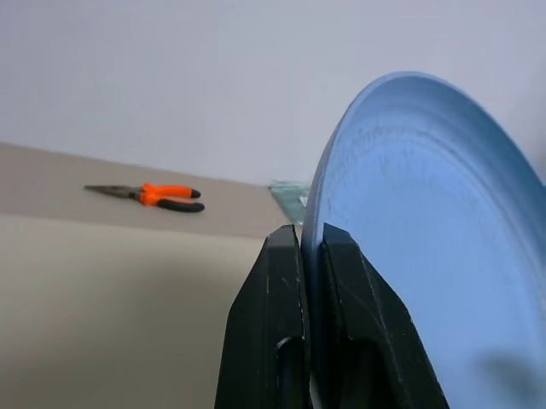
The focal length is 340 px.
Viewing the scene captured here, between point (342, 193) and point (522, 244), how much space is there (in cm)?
14.4

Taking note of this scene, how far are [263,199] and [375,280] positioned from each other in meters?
0.558

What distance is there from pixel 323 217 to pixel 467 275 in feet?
0.420

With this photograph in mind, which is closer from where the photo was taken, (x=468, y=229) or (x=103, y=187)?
(x=468, y=229)

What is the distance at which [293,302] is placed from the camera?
6.3cm

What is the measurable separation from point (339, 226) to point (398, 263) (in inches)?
1.51

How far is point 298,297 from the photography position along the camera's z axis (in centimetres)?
6.5

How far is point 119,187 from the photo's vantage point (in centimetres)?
46.7

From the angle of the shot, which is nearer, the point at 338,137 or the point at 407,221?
the point at 338,137

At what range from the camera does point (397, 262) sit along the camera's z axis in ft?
0.461

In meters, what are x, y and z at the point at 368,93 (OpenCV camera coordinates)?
(0.037, -0.045, 0.131)

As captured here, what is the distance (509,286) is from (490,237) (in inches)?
1.18

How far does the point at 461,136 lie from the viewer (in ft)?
0.597

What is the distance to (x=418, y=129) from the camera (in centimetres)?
16.6

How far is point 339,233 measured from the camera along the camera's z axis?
3.24 inches

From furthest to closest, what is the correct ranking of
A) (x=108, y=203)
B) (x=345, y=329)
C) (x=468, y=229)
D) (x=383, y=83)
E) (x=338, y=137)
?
(x=108, y=203) → (x=468, y=229) → (x=383, y=83) → (x=338, y=137) → (x=345, y=329)

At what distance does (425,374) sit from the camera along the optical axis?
0.185ft

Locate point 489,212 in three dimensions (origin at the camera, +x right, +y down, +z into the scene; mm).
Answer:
(126, 4, 194)

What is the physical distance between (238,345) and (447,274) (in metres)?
0.138

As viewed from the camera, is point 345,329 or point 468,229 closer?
point 345,329

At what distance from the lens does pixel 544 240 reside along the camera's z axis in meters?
0.207

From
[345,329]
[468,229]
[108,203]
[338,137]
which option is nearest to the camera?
[345,329]

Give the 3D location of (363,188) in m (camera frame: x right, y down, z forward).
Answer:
(0.036, -0.007, 0.137)
